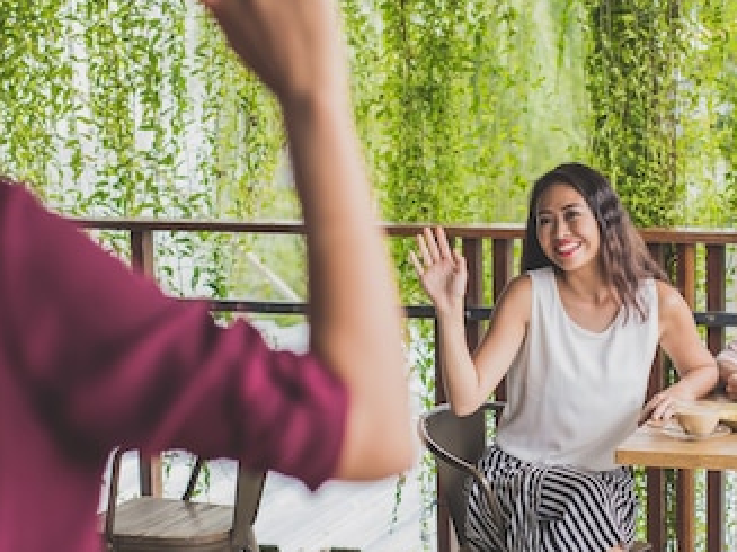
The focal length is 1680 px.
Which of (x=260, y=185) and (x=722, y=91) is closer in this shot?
(x=722, y=91)

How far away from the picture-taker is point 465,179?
5.52 meters

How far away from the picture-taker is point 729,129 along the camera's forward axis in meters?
5.08

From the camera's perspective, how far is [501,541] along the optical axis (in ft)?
12.2

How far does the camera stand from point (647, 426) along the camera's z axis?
11.3 ft

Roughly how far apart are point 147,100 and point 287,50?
5135 mm

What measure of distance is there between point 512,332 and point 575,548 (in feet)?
2.00

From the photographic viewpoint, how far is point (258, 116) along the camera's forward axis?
19.5 feet

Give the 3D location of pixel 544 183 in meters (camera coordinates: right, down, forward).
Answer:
(0.42, -0.22, 3.96)

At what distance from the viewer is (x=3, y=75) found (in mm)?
6218

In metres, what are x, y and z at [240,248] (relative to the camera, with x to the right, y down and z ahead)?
(-0.46, -0.10, 6.02)

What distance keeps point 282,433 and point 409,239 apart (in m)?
4.40

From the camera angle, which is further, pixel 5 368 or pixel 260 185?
pixel 260 185

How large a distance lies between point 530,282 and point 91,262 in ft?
10.3

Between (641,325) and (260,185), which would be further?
(260,185)

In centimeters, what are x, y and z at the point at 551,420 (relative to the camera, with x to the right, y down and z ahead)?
(42, 33, 389)

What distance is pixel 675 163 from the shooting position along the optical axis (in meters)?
5.13

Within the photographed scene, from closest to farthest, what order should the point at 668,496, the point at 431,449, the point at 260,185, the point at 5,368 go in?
the point at 5,368 → the point at 431,449 → the point at 668,496 → the point at 260,185

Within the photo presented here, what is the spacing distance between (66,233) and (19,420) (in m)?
0.10

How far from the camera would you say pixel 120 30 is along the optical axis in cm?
602

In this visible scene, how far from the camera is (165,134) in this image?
606cm

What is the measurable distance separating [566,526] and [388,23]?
242 cm

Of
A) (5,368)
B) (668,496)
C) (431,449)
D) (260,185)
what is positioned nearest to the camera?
(5,368)
